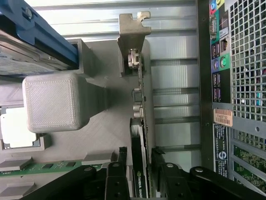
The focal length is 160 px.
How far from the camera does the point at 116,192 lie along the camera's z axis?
0.075 meters

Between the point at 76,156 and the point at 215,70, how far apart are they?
208 millimetres

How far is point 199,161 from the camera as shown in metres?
0.223

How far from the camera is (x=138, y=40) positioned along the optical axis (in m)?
0.108

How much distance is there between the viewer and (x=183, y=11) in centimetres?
22.0

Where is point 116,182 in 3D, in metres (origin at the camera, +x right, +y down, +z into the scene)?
(-0.008, 0.041, 0.083)

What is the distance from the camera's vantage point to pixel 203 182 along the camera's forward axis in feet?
0.294

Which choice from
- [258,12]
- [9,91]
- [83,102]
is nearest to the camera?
[83,102]

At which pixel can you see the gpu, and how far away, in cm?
[140,125], 14.5 cm

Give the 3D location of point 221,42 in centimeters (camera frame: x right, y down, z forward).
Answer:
(9.9, -6.6, 18.1)

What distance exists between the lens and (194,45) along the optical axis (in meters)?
0.221

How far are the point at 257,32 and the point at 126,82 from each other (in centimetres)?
14.4

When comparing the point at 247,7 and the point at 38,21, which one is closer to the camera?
the point at 38,21

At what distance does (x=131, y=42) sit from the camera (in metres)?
0.112

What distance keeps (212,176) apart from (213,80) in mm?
143

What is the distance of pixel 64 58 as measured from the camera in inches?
5.64

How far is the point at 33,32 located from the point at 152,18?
0.167m

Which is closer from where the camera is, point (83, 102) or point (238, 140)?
point (83, 102)
